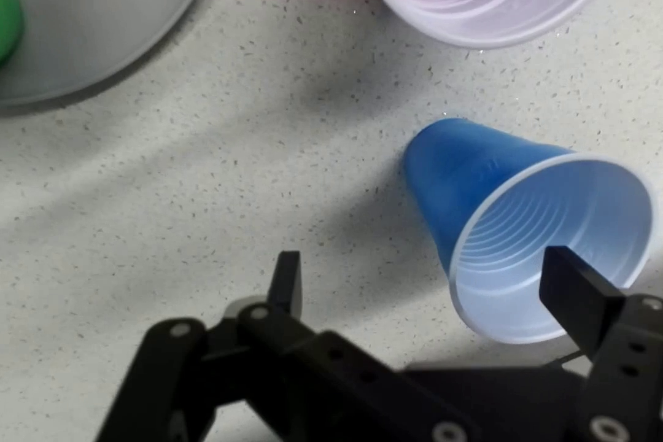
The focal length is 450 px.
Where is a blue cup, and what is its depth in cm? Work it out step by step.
Location: (484, 170)
Endpoints: (491, 337), (542, 144)
Apparent size = √((542 − 491)² + (337 − 144)²) = 200 px
Physical size ≈ 8.7 cm
Distance from the camera = focal length × physical size ÷ apparent size = 450 × 8.7 ÷ 200 = 19.6 cm
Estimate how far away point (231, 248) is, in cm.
29.6
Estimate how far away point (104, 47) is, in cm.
22.0
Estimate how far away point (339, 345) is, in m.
0.093
